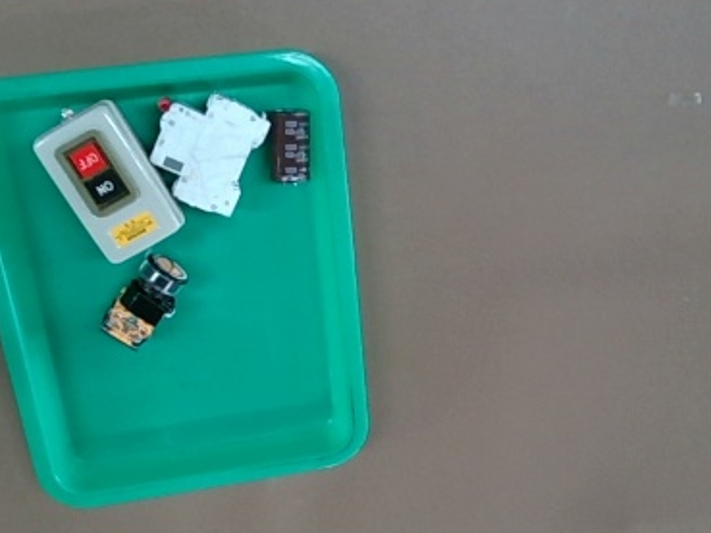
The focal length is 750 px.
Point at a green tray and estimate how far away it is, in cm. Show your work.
Position in the image: (243, 391)
Edges: (139, 64), (183, 488)
Span in the image = √((183 − 139)² + (488 − 64)²) = 426 px
Physical span ≈ 33.3 cm
Distance = focal length × physical span / span in the image = 750 × 33.3 / 426 = 58.6 cm
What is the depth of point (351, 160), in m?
0.572
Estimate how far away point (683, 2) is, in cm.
57.6
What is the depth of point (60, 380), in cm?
58.5
